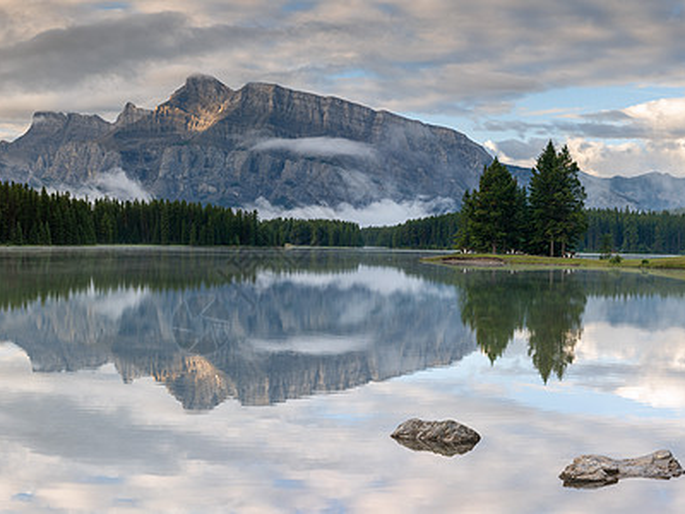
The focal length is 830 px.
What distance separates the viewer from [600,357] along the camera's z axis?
24.3 meters

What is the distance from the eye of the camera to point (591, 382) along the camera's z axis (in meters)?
19.9

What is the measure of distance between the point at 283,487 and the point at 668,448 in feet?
22.1

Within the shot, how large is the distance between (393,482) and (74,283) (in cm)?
4375

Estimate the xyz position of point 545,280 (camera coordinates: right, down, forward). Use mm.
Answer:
(16123, 1857, 68471)

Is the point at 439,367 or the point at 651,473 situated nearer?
the point at 651,473

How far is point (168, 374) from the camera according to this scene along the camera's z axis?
63.6 ft

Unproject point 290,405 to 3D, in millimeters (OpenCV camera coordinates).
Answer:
(-1044, 2928, 16456)

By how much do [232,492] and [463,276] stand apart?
213ft

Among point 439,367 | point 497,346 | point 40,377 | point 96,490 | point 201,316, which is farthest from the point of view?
point 201,316

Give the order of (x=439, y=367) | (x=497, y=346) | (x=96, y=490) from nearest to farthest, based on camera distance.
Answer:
(x=96, y=490) < (x=439, y=367) < (x=497, y=346)

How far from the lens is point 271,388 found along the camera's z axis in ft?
60.0

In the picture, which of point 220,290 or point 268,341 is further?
point 220,290

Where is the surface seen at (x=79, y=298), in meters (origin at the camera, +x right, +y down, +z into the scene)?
(-12.83, 2.05, 39.79)

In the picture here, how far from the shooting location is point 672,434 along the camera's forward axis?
589 inches

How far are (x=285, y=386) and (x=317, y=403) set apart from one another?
1.99 metres

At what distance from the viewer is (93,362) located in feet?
68.9

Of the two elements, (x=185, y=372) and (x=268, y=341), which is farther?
(x=268, y=341)

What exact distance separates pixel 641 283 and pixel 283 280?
89.9ft

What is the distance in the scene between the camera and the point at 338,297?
4725 centimetres

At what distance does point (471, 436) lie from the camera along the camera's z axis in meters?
13.7

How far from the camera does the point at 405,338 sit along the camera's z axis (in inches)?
1107

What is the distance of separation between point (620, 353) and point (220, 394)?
43.8 ft
